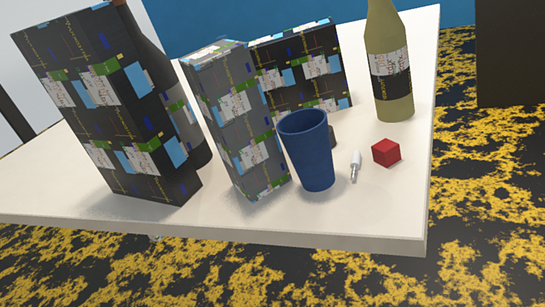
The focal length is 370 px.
more distant: pixel x=51, y=90 or the box at x=237, y=116: Pixel x=51, y=90
distance from the box at x=237, y=116 to the cube at x=386, y=153: 200 mm
measured depth of pixel x=108, y=69: 454 mm
the plug at x=355, y=164 camera depth: 504 mm
measured depth of the cube at x=386, y=153: 480 mm
pixel x=27, y=213 camera distance: 706 mm
